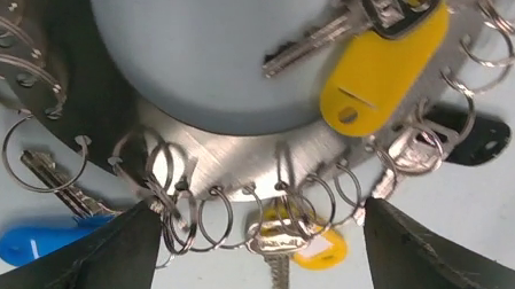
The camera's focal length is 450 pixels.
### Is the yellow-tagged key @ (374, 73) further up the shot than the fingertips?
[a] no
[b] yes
b

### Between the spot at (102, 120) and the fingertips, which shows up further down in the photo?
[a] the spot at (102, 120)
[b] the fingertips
b

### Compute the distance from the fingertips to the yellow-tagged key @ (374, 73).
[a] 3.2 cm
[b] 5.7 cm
b

